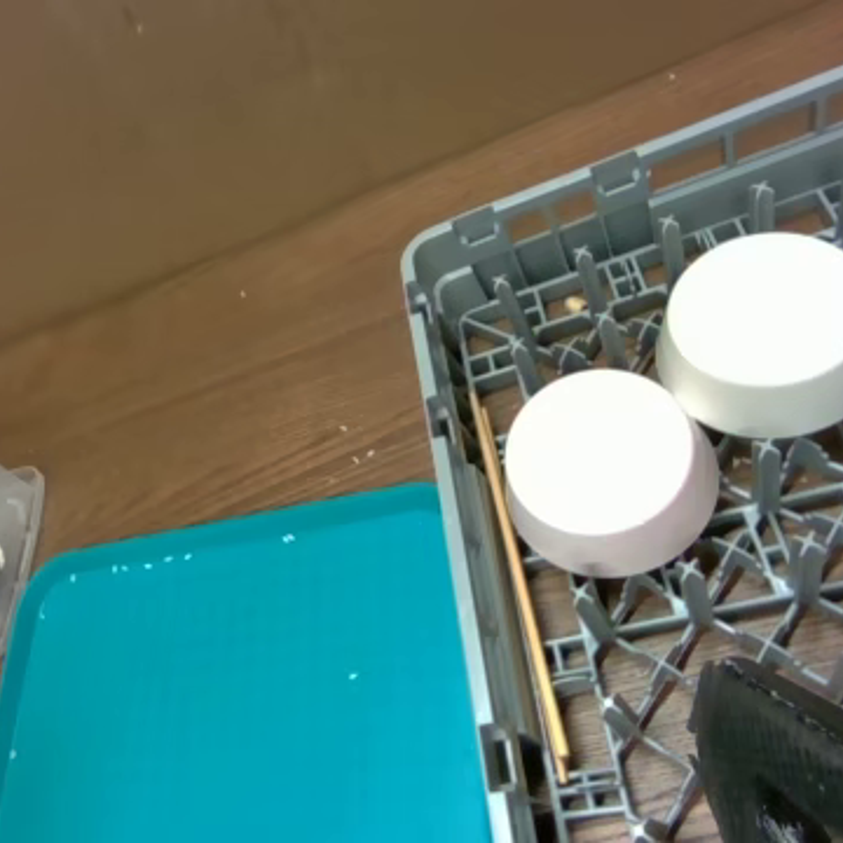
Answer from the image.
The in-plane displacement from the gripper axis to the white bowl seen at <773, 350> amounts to 22.2 cm right and 5.8 cm down.
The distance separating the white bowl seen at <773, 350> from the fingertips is 37.7 cm.
